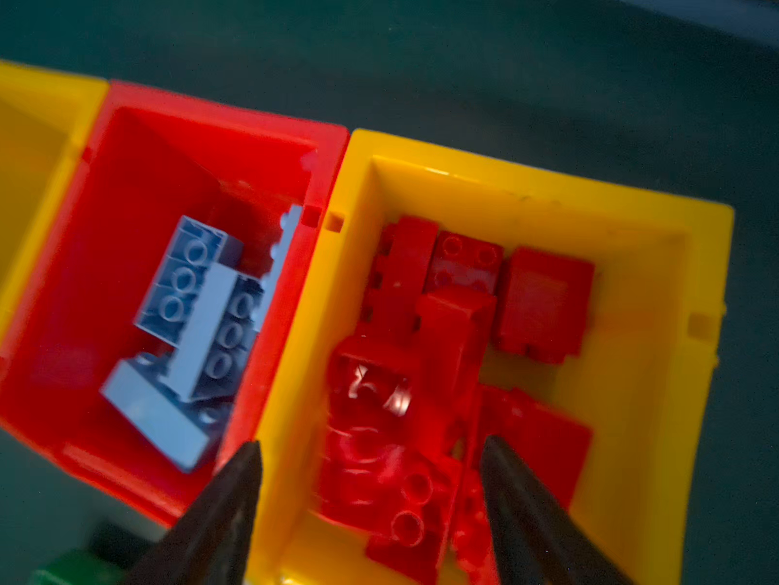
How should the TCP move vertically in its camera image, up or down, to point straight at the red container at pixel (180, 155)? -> up
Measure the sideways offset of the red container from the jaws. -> 9.2 cm left
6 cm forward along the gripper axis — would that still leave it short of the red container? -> yes
